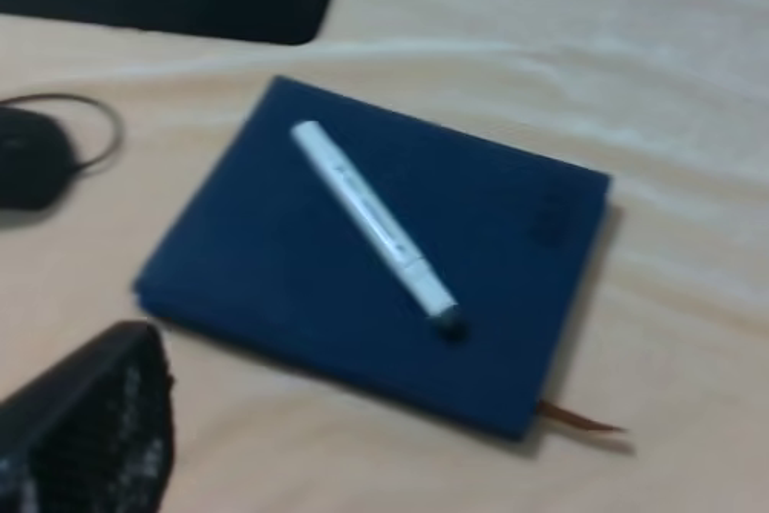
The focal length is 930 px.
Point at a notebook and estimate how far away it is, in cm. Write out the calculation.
Pixel: (278, 268)
Edge pixels: (202, 185), (568, 311)
Apparent size = √((568 - 202)² + (311 - 185)²) = 387 px
Actual size ≈ 20.7 cm
Depth = focal length · actual size / apparent size = 930 · 20.7 / 387 = 49.7 cm
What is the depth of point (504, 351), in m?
0.45
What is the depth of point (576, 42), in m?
0.60
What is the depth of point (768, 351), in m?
0.47
